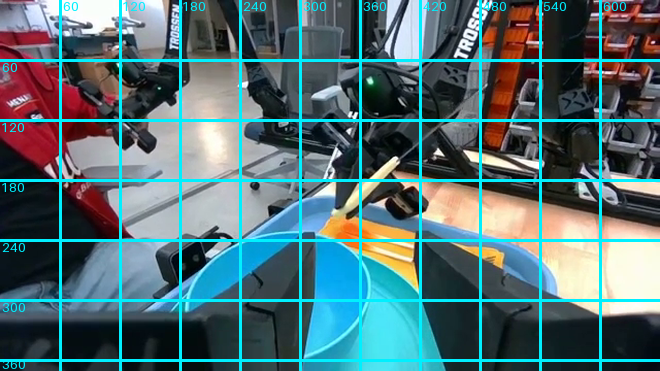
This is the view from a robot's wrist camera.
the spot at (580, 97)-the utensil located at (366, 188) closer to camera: The utensil located at (366, 188).
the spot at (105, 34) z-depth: 5339 millimeters.
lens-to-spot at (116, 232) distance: 792 millimeters.
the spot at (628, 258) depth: 421 millimeters.
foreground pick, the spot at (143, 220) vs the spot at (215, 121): The spot at (143, 220).
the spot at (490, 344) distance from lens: 64 millimeters.
